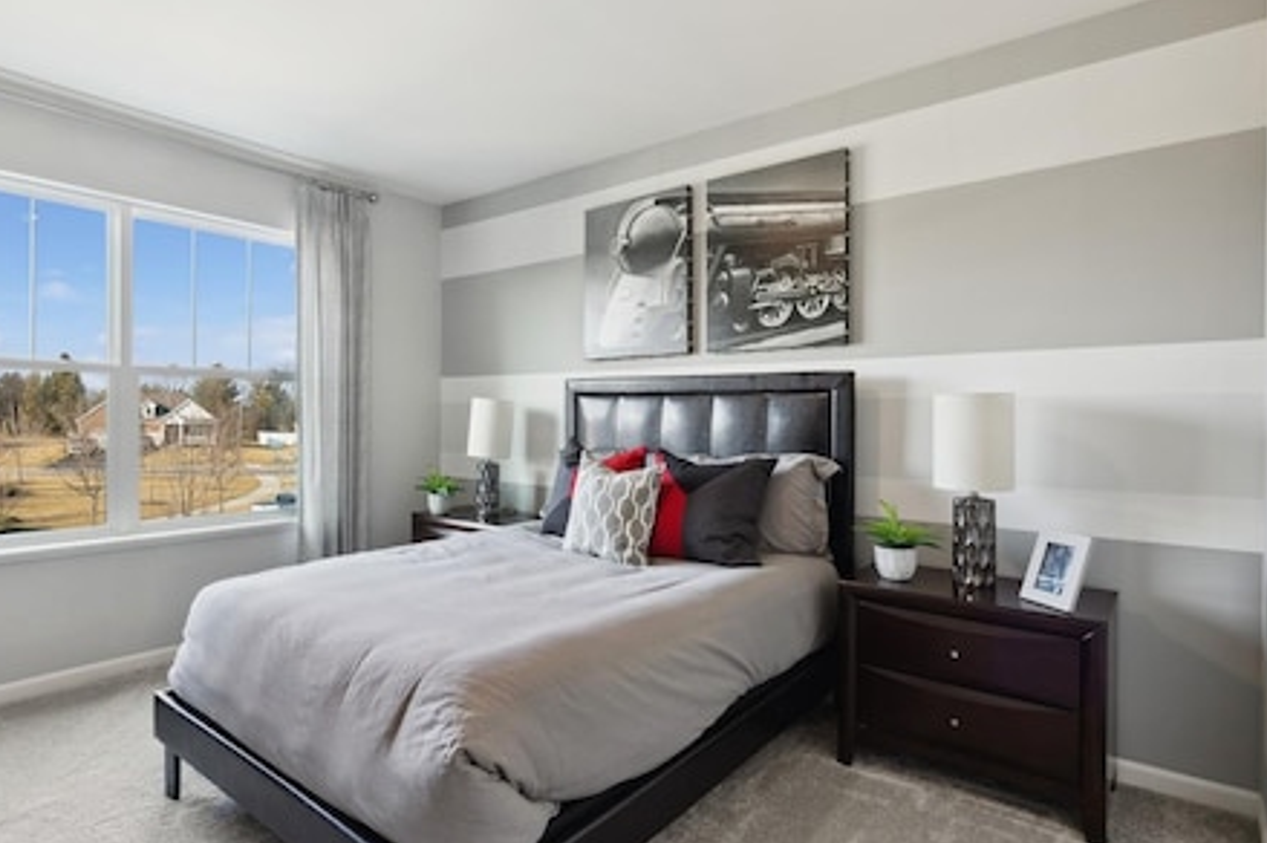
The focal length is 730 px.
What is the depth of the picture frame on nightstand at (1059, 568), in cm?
229.2
